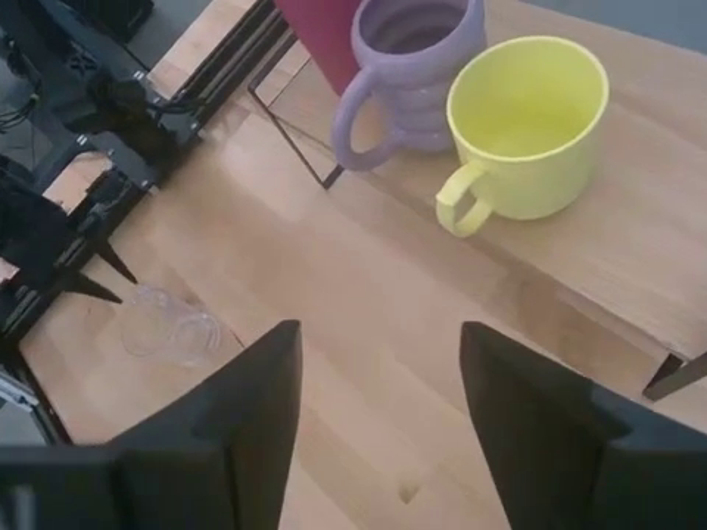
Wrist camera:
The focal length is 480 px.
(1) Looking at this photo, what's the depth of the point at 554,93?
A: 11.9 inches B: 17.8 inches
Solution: A
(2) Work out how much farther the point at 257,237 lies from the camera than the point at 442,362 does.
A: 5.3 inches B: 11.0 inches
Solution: A
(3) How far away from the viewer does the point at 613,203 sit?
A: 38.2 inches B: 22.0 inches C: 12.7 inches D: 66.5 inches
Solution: C
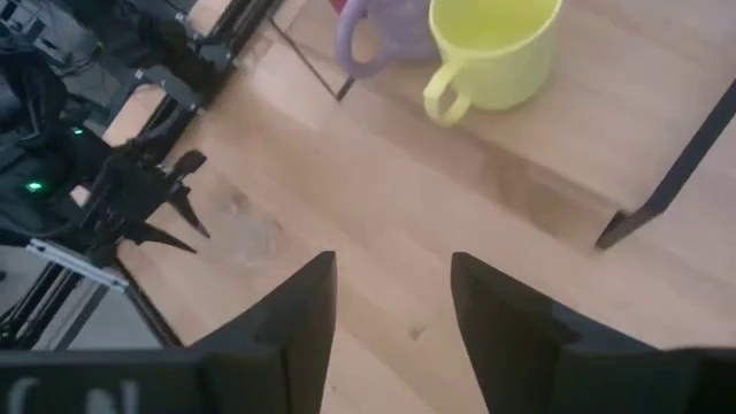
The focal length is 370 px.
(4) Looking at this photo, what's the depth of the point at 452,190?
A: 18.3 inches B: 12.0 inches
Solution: A
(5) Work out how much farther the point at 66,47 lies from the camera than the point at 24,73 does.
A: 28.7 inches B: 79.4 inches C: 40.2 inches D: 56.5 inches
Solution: B
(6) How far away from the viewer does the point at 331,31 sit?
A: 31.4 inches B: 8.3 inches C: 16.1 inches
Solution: C
